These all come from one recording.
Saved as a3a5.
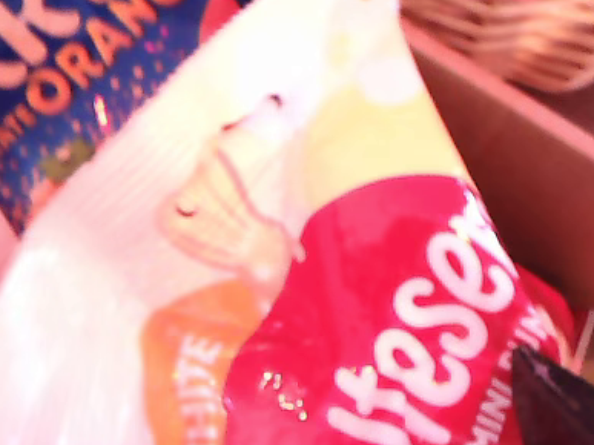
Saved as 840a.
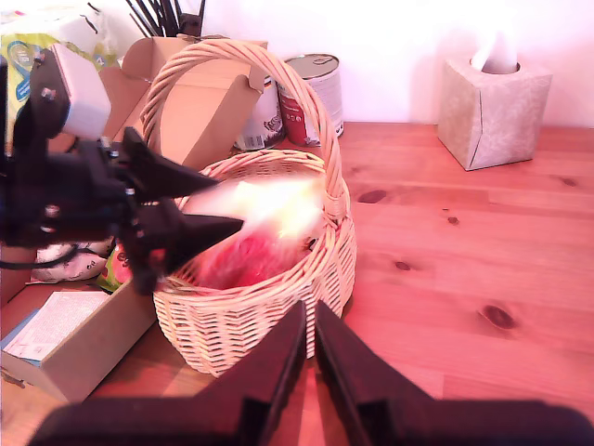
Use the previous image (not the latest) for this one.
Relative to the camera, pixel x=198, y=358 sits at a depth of eleven centimetres.
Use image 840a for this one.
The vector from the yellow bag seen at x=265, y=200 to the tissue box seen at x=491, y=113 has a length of thirty-two centimetres.
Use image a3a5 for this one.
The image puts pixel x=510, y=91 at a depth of fifteen centimetres.
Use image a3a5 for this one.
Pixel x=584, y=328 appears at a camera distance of nineteen centimetres.
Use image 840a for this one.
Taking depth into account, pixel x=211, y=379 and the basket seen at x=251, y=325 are ten centimetres apart.
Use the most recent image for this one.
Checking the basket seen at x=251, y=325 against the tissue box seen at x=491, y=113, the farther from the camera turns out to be the tissue box.
